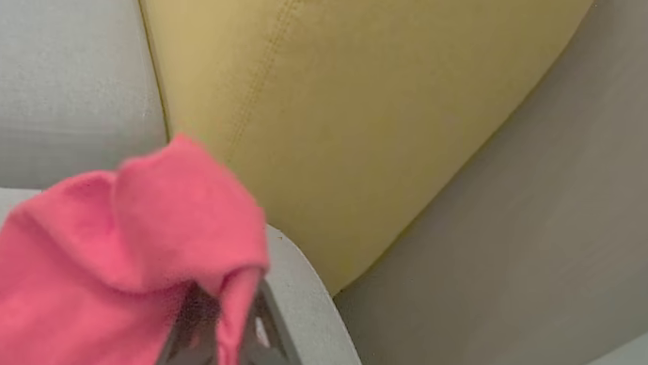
far object the spot at (338, 166) vs the yellow cushion at pixel (362, 17) - The spot at (338, 166).
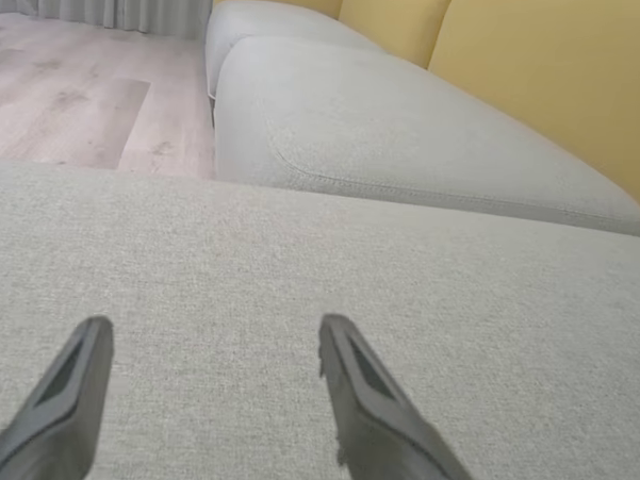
far object the spot at (394, 236) vs the spot at (79, 453) - The spot at (394, 236).
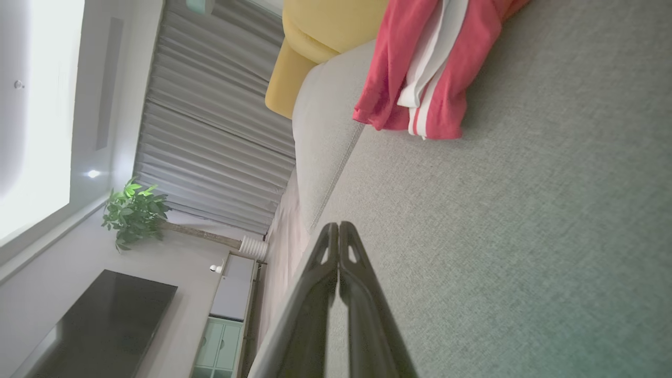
far object the garment at pixel (420, 69) vs the potted plant at pixel (134, 212) - The potted plant.
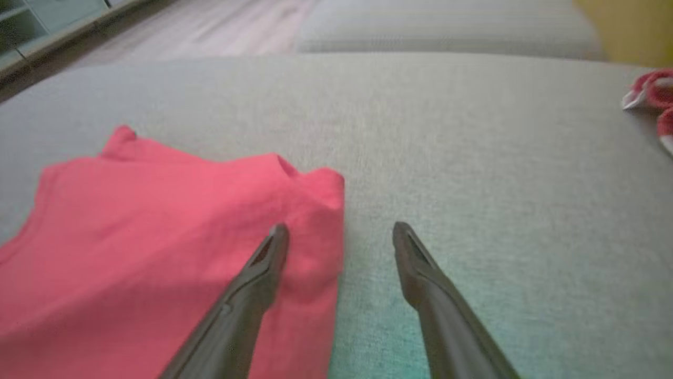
far object the spot at (344, 127) vs the spot at (422, 173) - The spot at (344, 127).
